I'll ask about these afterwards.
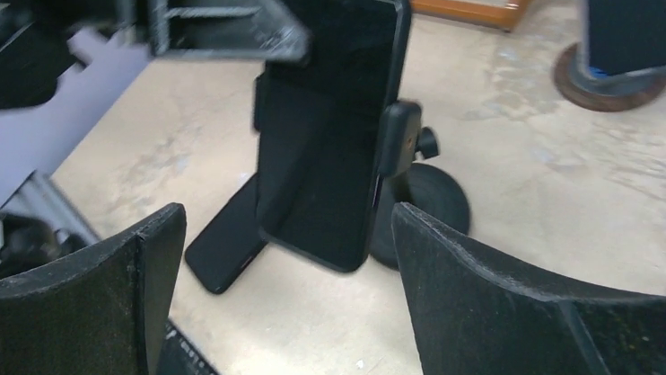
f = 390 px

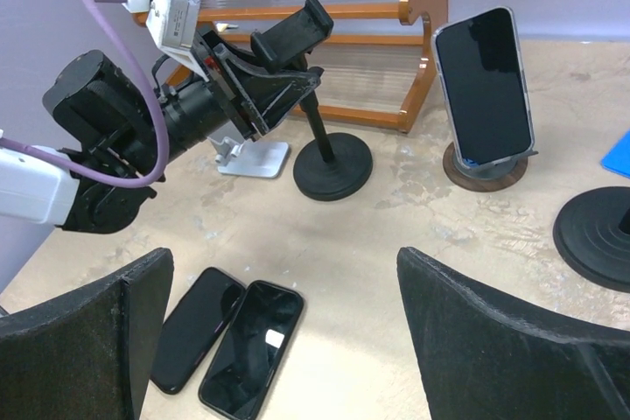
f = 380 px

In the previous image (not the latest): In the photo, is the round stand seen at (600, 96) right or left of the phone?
right
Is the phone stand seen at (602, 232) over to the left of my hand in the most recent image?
no
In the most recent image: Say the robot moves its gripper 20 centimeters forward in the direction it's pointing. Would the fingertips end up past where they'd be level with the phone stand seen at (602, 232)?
yes
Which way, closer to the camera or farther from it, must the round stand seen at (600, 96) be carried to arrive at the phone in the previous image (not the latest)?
closer
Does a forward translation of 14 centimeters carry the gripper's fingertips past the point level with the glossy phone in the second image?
no
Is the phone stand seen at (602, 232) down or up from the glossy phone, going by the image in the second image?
down
